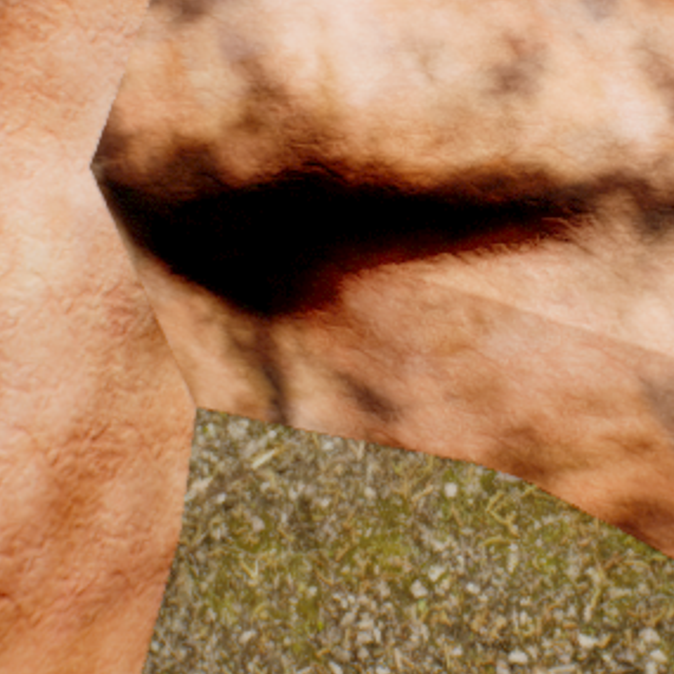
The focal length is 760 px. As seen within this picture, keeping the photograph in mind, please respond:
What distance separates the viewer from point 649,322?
7.90 feet

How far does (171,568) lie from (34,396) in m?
0.92

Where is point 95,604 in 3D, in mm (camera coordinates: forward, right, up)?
(3181, -831, -910)

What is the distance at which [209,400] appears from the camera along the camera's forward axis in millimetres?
3371

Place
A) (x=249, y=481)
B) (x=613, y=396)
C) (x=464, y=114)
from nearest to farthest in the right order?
(x=613, y=396)
(x=464, y=114)
(x=249, y=481)

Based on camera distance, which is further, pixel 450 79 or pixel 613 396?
pixel 450 79

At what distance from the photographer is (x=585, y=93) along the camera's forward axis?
103 inches

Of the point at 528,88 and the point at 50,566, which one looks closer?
the point at 528,88

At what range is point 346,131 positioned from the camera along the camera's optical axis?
2823mm

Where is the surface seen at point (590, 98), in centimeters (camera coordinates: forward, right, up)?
(262, 95, 89)

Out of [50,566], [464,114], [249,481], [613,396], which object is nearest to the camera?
[613,396]

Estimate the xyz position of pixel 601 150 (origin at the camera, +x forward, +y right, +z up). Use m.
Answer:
(2.56, 0.96, 0.67)

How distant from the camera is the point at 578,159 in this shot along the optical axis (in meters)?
2.58

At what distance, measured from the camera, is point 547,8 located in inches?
108

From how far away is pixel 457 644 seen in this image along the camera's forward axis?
116 inches

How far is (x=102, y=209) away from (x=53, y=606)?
1400 mm

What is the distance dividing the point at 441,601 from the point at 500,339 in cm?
100

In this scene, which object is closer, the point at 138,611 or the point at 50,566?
the point at 50,566

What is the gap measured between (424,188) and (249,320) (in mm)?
873

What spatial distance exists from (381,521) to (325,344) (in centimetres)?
69

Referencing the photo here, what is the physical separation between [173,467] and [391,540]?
0.94 m

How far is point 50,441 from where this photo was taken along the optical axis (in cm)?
301

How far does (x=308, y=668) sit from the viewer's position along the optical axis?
3.16 meters
